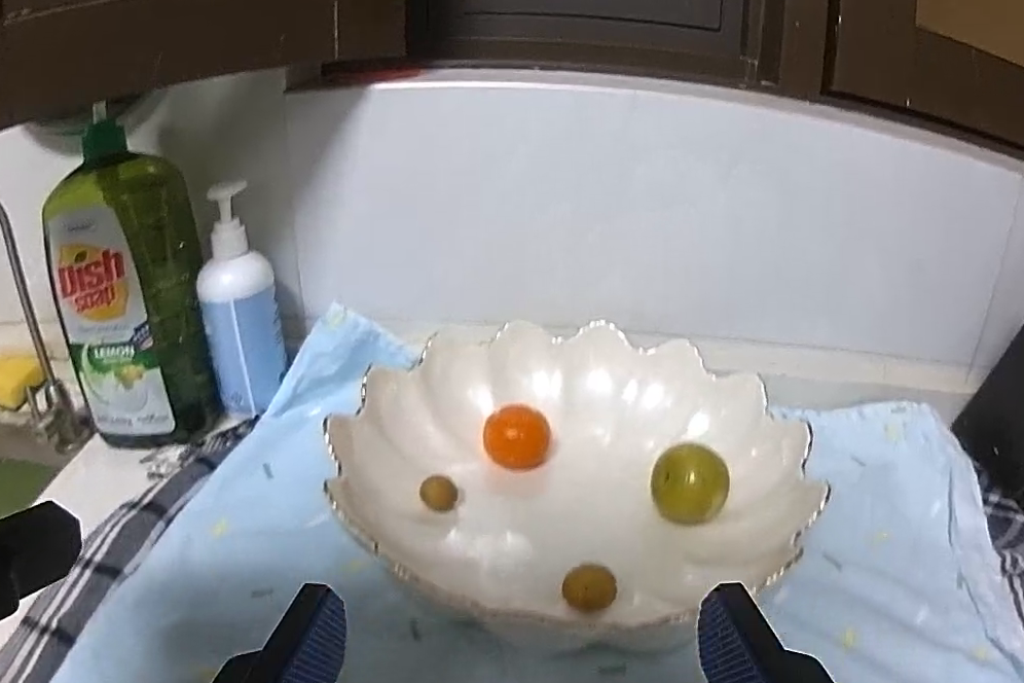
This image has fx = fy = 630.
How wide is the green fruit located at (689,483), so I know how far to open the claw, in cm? 5 cm
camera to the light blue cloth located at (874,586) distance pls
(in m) 0.34 m
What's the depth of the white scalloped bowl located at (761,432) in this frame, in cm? 39 cm
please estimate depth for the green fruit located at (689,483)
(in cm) 36 cm
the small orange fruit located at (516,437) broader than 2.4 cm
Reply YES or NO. YES
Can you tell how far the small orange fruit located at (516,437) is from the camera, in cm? 41 cm
